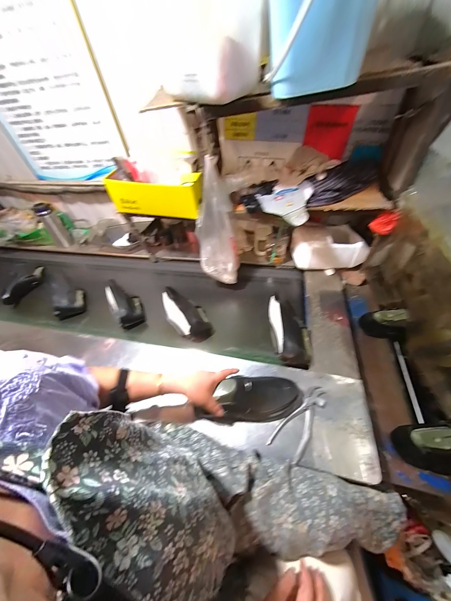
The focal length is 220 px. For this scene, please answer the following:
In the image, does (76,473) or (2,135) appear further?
(2,135)

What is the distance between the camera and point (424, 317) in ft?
2.146

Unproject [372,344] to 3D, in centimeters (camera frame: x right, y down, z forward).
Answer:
(49.5, 14.9, 73.2)

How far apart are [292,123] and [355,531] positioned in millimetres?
1152

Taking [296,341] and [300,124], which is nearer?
[296,341]

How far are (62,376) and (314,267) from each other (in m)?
0.893

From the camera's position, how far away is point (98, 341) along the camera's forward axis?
738 millimetres

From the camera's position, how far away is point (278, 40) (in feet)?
1.553

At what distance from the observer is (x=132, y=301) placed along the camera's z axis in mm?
849

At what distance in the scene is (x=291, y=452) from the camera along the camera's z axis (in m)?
0.494

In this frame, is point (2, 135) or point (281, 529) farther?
point (2, 135)

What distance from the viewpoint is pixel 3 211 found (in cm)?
122.7

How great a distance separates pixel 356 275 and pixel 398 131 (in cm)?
48.6

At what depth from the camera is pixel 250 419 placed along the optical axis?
1.787 feet

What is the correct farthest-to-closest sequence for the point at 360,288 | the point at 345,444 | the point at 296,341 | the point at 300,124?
the point at 360,288, the point at 300,124, the point at 296,341, the point at 345,444

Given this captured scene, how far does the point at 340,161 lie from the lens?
76.2 cm

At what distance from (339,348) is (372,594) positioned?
85.4 cm

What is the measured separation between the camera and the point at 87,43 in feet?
2.106

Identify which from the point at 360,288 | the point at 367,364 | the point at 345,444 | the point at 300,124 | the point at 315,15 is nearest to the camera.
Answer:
the point at 315,15

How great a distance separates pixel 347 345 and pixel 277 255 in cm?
45.6

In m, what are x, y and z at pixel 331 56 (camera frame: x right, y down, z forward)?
(0.207, -0.474, 0.422)

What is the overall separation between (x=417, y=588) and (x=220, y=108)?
1385 mm

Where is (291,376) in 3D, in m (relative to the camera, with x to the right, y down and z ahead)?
(0.184, 0.210, 0.602)
